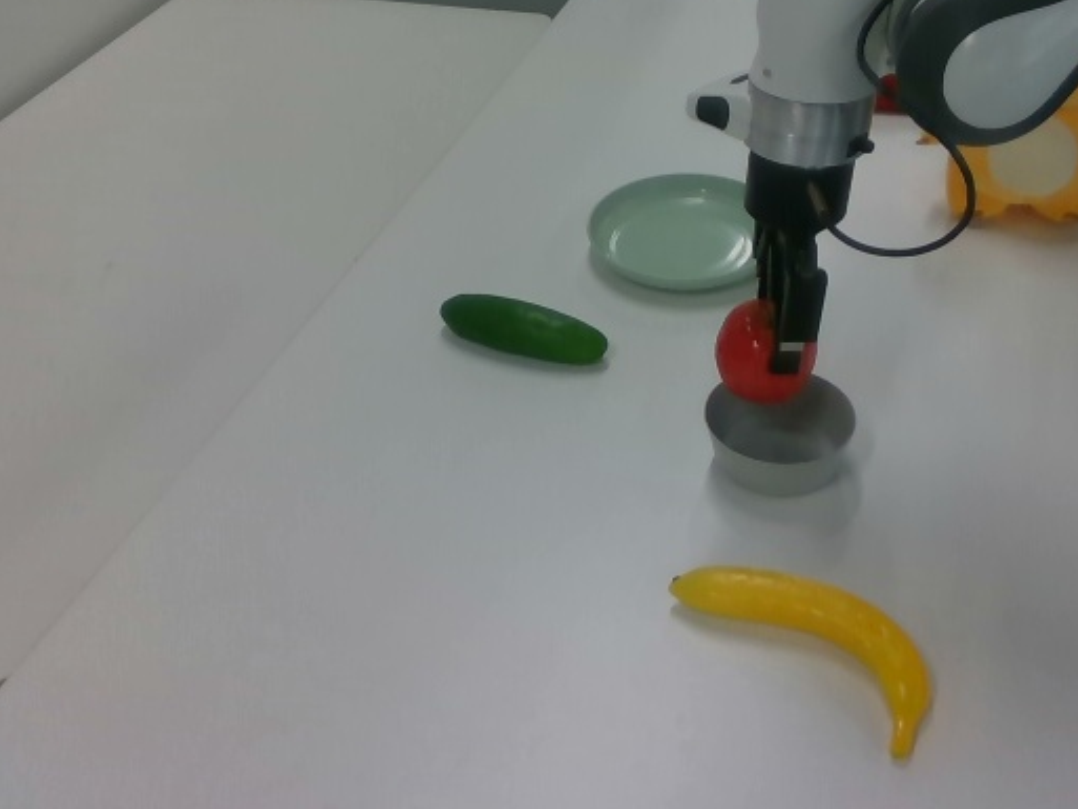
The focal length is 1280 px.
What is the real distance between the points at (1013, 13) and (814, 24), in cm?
13.0
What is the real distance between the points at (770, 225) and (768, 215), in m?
0.008
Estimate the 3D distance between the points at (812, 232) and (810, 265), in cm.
2.4
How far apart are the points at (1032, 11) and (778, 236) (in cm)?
26.4
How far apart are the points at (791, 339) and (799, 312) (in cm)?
2.5
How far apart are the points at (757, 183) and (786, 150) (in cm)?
4.5
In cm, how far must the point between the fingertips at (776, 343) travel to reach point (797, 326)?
7.7
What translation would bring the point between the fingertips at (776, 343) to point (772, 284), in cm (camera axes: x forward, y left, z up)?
-6.6, 1.6, 4.5
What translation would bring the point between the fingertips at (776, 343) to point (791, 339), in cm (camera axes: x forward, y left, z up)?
-8.1, 0.5, 0.5
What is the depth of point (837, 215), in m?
0.912
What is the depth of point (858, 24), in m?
0.822
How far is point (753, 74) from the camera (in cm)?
87.6
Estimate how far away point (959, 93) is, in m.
0.749
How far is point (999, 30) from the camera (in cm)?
73.3
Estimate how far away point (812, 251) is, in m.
0.916
